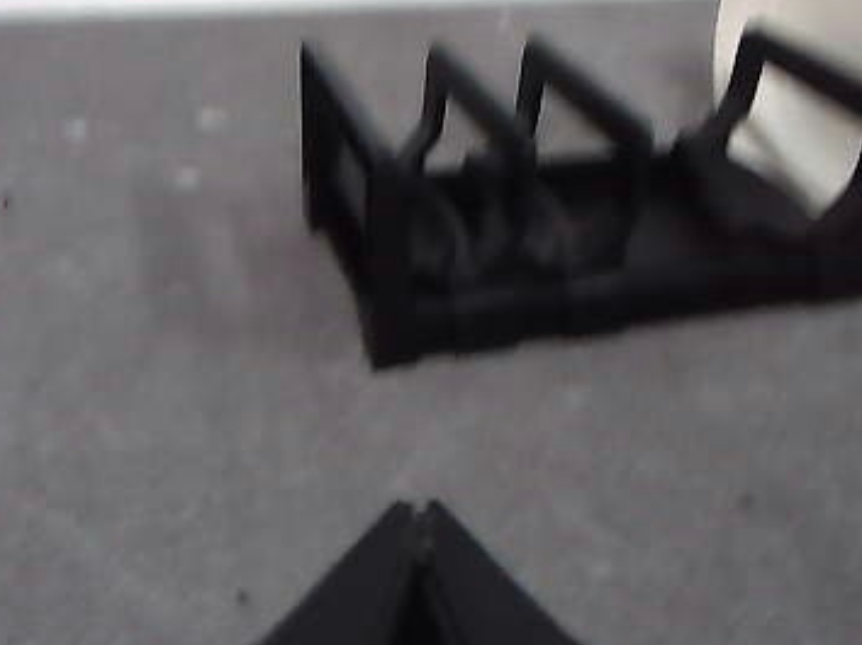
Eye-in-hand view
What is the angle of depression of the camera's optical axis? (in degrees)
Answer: 32 deg
